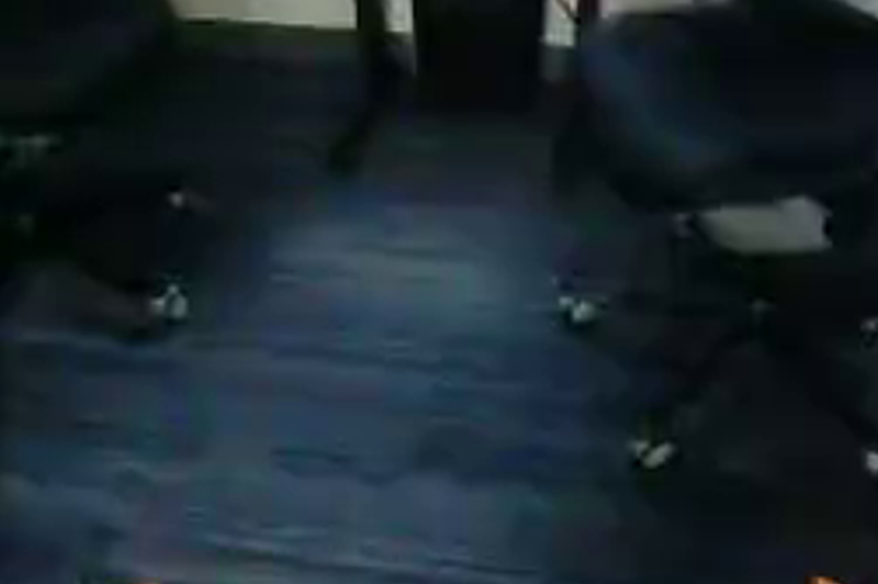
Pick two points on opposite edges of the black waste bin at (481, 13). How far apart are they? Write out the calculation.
Real size: about 31.3 cm
Edges: (414, 13), (543, 13)
Size in pixels = 543 - 414 = 129 px
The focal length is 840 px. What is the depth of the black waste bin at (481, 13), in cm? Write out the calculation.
Depth = focal length * real size / size in pixels = 840 * 31.3 / 129 = 203.8 cm
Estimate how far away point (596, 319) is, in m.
1.601
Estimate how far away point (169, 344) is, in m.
1.555
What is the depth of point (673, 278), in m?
1.690
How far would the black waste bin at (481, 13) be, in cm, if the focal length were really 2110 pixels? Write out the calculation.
Depth = focal length * real size / size in pixels = 2110 * 31.3 / 129 = 512.0 cm
